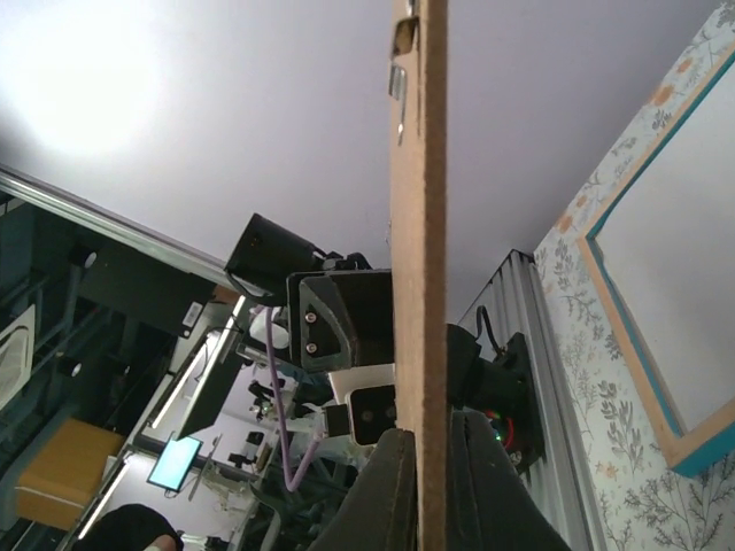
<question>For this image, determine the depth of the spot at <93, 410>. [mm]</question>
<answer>4019mm</answer>
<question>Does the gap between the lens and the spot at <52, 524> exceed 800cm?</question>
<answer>No</answer>
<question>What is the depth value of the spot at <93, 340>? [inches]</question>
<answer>161.5in</answer>
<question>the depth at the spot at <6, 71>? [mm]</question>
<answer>798mm</answer>
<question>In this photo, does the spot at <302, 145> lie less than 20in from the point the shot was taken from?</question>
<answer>No</answer>
